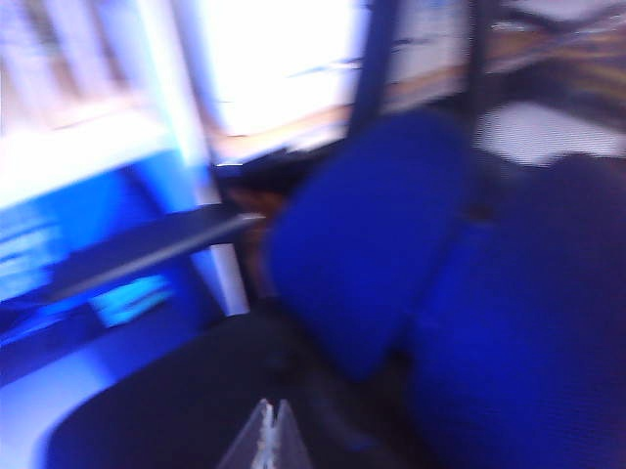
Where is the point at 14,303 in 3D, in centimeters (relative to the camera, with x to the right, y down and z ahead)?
(-86.9, 20.1, 127.3)

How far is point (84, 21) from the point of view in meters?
0.545

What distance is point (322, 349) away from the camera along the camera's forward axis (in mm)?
601

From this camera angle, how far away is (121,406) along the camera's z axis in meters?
0.567

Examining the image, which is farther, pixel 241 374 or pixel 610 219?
pixel 241 374

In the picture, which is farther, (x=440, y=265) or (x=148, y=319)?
(x=148, y=319)

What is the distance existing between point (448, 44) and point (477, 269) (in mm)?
520

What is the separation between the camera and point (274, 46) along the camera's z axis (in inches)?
22.80

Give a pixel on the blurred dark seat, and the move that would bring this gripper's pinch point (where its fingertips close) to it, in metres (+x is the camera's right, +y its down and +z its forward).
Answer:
(177, 411), offset (-0.168, 0.187, 0.463)

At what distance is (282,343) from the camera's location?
631mm

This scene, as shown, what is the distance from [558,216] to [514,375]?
0.443ft

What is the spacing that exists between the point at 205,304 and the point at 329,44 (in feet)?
1.358

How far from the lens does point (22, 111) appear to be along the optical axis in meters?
0.631

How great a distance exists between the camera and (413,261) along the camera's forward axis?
16.87 inches

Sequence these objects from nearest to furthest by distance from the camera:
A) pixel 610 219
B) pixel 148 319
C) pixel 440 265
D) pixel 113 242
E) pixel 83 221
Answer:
pixel 610 219, pixel 440 265, pixel 113 242, pixel 148 319, pixel 83 221

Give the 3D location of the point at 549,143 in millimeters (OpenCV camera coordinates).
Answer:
(473, -185, 918)

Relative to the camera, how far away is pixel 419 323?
474 mm

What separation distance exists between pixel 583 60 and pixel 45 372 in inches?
61.51
